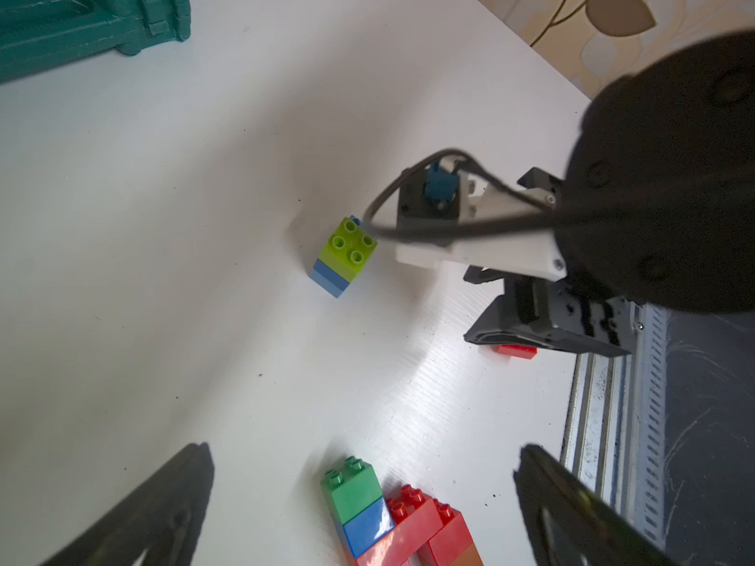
Scanning the gripper left-to-right across the camera view, does it line up with the red lego brick located at column 452, row 539 after or before crossing where it is now?
=> after
A gripper heading camera-left to come level with the red lego brick located at column 452, row 539 halts here. Which error is this, overshot or stopped short?
=> overshot
